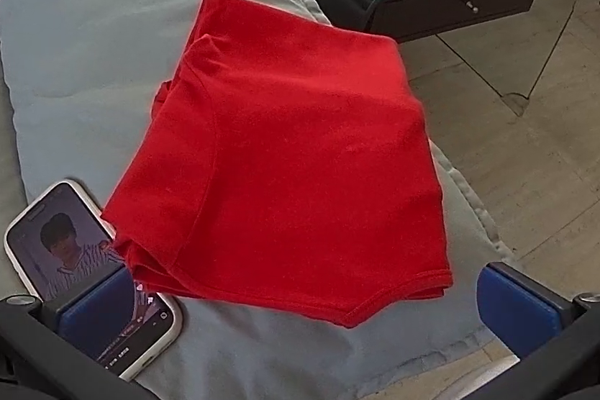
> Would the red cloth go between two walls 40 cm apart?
yes
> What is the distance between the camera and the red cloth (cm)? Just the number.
33.4
